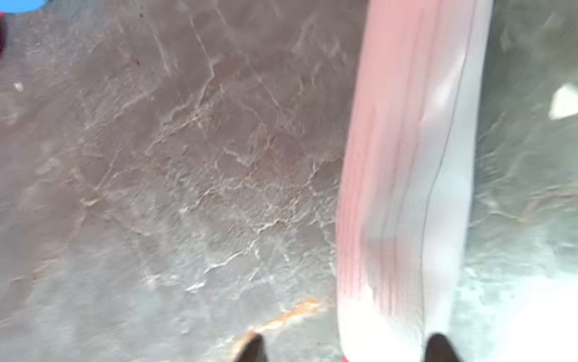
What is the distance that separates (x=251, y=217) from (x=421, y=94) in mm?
95

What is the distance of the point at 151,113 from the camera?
0.221 metres

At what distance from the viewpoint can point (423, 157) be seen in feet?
0.438

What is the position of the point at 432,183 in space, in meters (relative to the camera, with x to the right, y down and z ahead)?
(0.042, 0.000, 0.136)

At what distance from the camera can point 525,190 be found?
141mm

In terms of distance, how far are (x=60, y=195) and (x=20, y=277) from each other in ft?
0.204

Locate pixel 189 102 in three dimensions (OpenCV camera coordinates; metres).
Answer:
(-0.042, -0.033, 0.208)

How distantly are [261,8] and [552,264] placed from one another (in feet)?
0.429

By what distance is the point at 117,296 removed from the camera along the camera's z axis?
0.840 ft

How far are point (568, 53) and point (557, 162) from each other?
0.031m

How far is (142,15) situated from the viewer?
0.700ft

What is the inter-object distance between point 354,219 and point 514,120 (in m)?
0.057

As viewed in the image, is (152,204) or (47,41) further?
(47,41)

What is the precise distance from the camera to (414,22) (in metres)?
0.128

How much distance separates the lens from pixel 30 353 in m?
0.305

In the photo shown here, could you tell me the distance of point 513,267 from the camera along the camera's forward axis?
0.149 meters

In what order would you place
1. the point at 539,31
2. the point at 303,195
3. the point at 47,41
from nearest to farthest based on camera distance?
the point at 539,31 < the point at 303,195 < the point at 47,41

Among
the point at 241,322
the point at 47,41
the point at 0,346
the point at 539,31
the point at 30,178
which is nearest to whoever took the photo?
the point at 539,31

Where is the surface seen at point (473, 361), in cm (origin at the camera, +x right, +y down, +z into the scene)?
(6.2, 5.5, 16.3)

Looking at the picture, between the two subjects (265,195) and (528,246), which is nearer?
(528,246)

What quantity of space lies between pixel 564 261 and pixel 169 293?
0.167m

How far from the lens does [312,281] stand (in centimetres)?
19.1

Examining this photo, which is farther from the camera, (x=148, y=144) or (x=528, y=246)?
(x=148, y=144)
